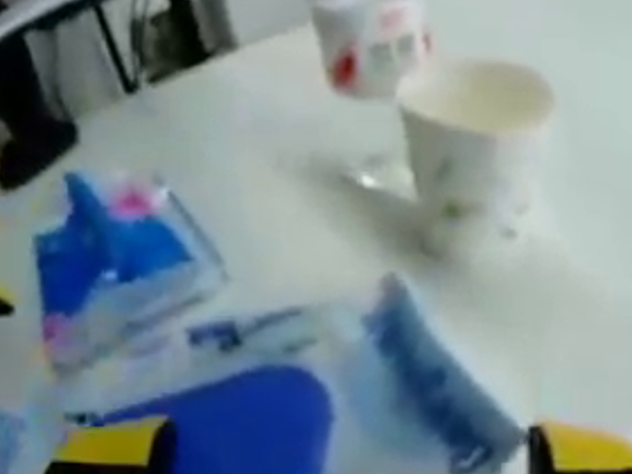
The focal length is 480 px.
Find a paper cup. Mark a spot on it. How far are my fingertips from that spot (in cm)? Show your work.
Where the fingertips would meet: at (383, 414), depth ≈ 12.8 cm
Paper cup: at (472, 113), depth ≈ 18.6 cm
Forward = object depth − fingertip depth = 18.6 − 12.8 = 5.8 cm
Right of the fingertips ≈ 4.1 cm
Down from the fingertips ≈ -9.8 cm
Total distance = √(forward² + right² + down²) = √(5.8² + 4.1² + (-9.8)²) = 12.1 cm
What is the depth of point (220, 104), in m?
0.428
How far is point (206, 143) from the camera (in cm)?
37.1
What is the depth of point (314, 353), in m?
0.190
